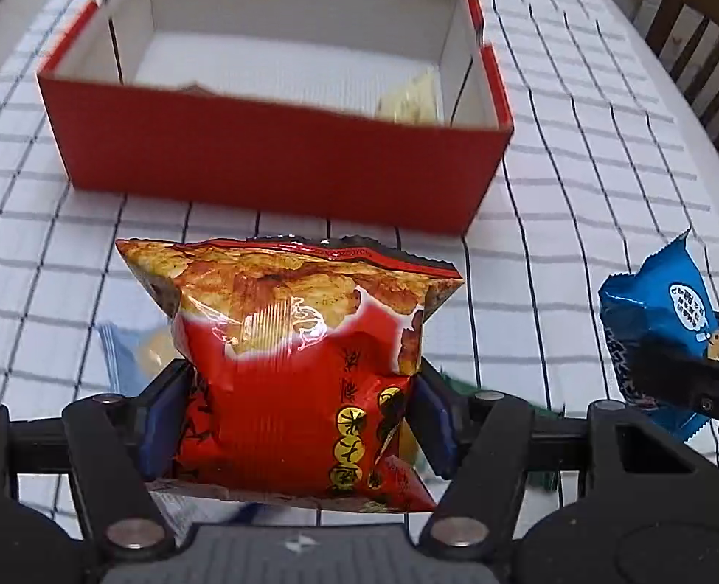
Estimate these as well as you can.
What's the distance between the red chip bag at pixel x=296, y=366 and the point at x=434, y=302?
About 44 millimetres.
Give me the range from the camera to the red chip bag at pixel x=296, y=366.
About 125 millimetres.
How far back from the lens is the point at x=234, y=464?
About 124 millimetres.
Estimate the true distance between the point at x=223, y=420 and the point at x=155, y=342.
About 193 millimetres.
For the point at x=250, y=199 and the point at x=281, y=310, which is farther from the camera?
The point at x=250, y=199.
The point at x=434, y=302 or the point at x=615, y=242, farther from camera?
The point at x=615, y=242.
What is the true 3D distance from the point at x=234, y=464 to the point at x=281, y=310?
About 38 millimetres.
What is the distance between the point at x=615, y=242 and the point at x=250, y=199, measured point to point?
About 286 millimetres.
